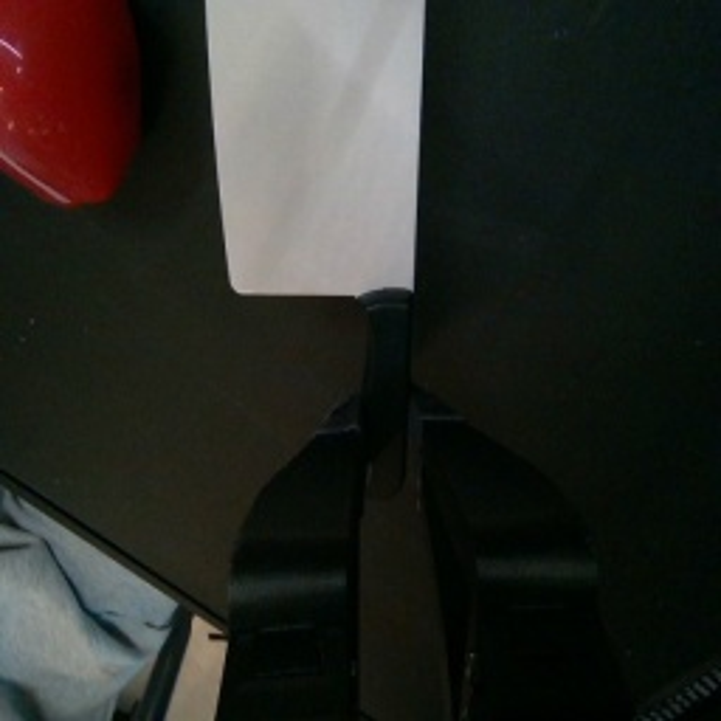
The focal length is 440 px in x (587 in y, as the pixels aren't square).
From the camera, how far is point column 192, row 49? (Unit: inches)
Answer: 5.9 inches
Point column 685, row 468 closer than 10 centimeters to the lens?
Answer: Nope
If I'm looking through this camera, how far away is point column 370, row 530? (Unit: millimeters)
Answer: 217 millimeters
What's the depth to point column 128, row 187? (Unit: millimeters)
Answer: 169 millimeters
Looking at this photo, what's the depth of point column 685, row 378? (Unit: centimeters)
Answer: 17.1 centimeters
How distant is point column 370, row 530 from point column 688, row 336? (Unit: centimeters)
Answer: 14.8 centimeters
